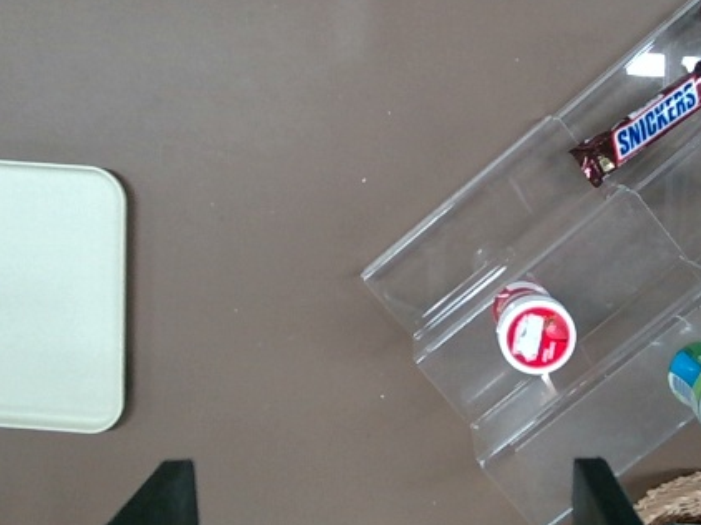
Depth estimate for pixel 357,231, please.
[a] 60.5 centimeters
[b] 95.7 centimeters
a
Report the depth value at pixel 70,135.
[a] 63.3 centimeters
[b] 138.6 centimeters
a
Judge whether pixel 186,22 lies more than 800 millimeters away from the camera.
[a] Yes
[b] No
b
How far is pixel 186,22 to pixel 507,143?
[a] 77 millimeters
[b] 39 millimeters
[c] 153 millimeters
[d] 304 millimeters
d
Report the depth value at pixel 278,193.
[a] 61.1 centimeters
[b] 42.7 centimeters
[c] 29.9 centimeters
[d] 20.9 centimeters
a
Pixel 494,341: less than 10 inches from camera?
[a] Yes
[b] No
b
